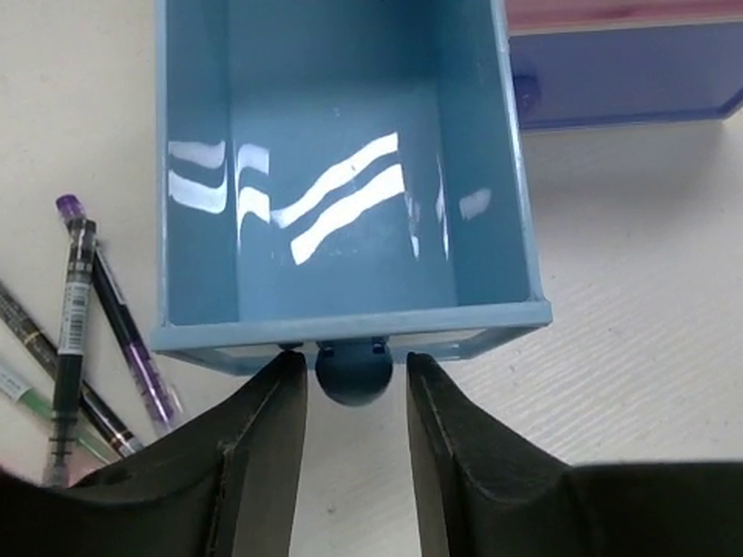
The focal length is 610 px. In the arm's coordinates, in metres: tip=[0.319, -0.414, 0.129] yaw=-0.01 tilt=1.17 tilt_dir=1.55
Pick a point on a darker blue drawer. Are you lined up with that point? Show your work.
Darker blue drawer: pixel (680, 73)
Spot straight below the gripper: (354, 364)
Offset right in the image ≈ 0.137 m
Offset up in the image ≈ 0.135 m
Image right, in the arm's axes = (cos(yaw), sin(yaw)) = (cos(-0.01), sin(-0.01)) = (1.000, -0.010)
Image up, in the arm's axes = (-sin(yaw), cos(yaw)) = (0.010, 1.000)
Move = offset right × image right + offset up × image up = 0.137 × (1.000, -0.010) + 0.135 × (0.010, 1.000) = (0.138, 0.134) m
Target = tip + move = (0.319, -0.414) + (0.138, 0.134) = (0.457, -0.280) m
Length of the move = √(0.138² + 0.134²) = 0.192 m
Lined up (within 0.02 m)? 0.192 ≥ 0.02, so no
